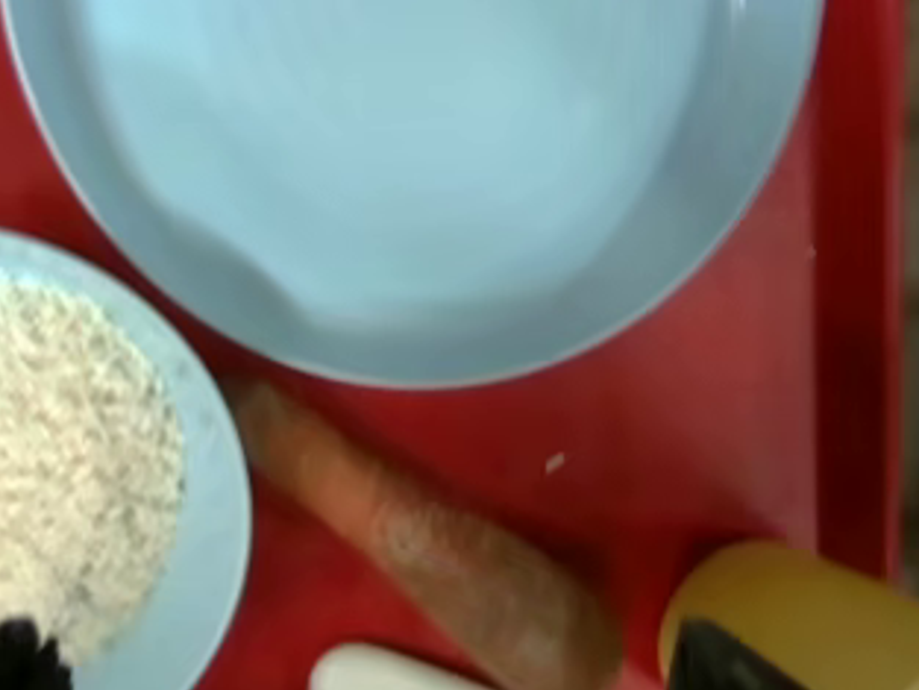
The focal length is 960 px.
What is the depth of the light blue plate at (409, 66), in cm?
21.4
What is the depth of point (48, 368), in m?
0.197
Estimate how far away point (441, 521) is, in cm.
22.9
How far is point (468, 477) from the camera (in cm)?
25.0
